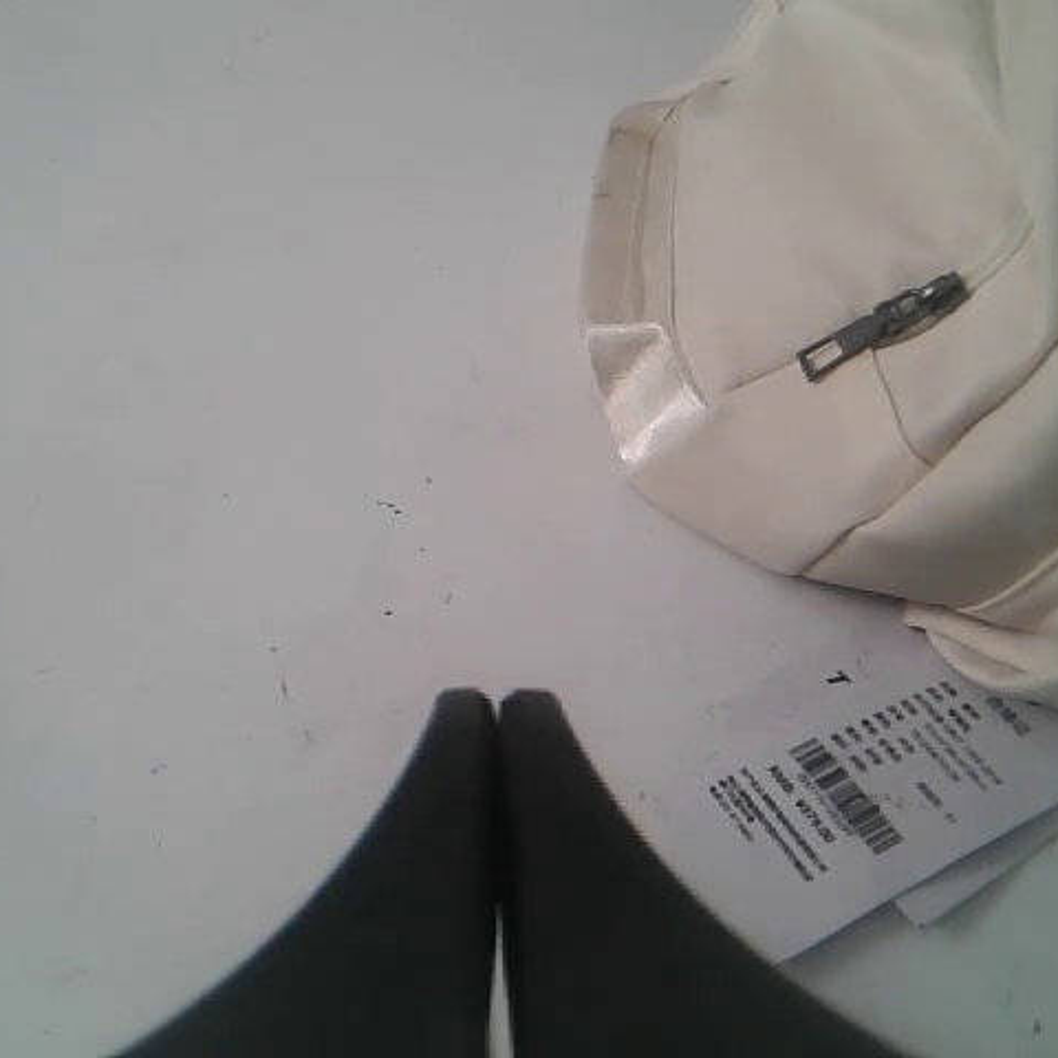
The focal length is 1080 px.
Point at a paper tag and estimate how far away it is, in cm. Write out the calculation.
Pixel: (865, 770)
Endpoints: (815, 653), (938, 870)
Apparent size = √((938 − 815)² + (870 − 653)²) = 249 px
True size ≈ 5.9 cm
Distance = focal length × true size / apparent size = 1080 × 5.9 / 249 = 25.6 cm
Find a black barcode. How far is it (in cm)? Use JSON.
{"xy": [821, 765], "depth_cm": 25.6}
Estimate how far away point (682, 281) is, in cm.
32.5
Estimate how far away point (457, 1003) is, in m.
0.06
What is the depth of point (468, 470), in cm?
33.1
